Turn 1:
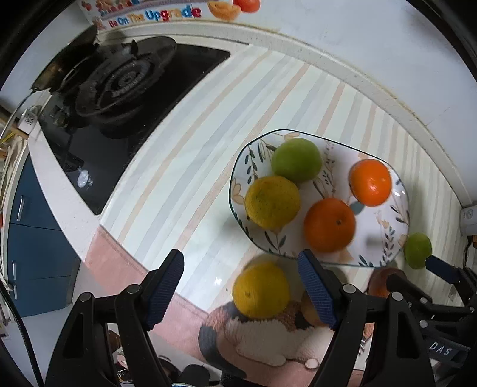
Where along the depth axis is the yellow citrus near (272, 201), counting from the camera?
Around 0.169 meters.
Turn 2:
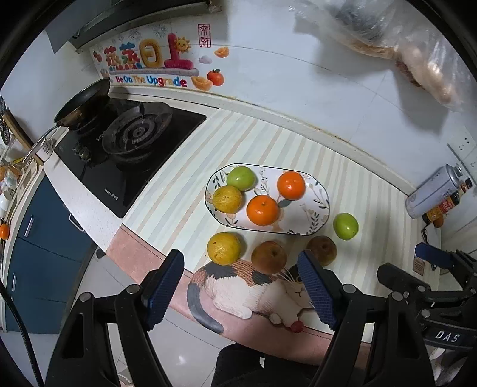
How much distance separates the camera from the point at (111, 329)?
Around 0.808 meters.
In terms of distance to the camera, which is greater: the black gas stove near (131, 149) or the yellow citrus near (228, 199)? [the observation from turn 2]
The black gas stove.
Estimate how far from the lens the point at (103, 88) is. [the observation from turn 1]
Around 0.261 meters.
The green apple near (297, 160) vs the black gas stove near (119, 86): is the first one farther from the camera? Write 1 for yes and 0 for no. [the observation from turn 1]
0
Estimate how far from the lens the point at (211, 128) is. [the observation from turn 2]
Around 0.513 meters.
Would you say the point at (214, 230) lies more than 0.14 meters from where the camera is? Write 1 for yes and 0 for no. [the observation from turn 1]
1
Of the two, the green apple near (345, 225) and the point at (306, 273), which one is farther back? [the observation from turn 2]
The green apple near (345, 225).
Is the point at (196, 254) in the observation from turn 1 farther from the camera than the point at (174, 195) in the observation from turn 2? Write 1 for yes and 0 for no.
0
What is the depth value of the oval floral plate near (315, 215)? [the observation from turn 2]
Around 0.386 meters.
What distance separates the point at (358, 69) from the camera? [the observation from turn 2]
Around 0.261 meters.
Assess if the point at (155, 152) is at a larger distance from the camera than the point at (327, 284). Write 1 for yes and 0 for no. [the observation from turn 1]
1
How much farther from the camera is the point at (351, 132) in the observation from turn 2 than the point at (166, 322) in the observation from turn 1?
0.215 meters.
